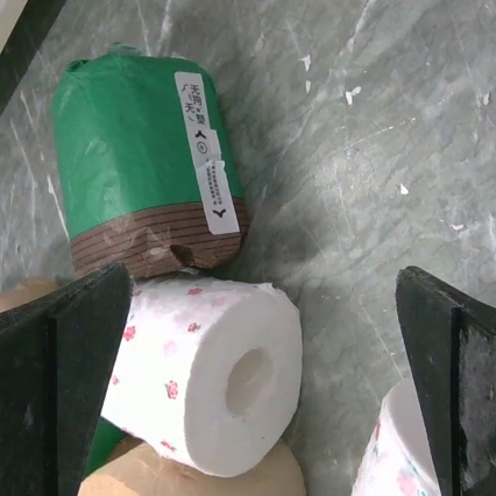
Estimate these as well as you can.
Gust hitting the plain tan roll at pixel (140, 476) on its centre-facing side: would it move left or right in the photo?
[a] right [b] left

[b] left

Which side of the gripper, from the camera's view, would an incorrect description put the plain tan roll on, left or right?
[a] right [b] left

[a] right

